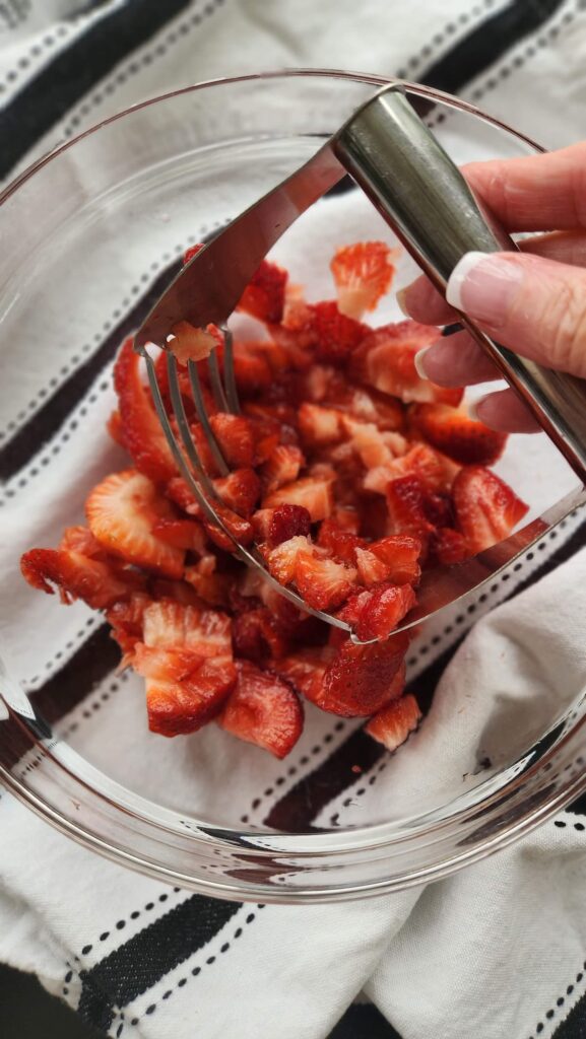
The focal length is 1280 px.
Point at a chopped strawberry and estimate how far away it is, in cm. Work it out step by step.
Pixel: (140, 419)
Endpoints: (124, 343), (158, 480)
Span in pixels = √((158 − 124)² + (480 − 343)²) = 141 px
Real span ≈ 4.0 cm
Distance = focal length × real span ÷ span in pixels = 1280 × 4.0 ÷ 141 = 36.3 cm
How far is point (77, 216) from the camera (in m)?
0.379
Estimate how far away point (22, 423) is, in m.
0.379
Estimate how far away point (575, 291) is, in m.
0.274
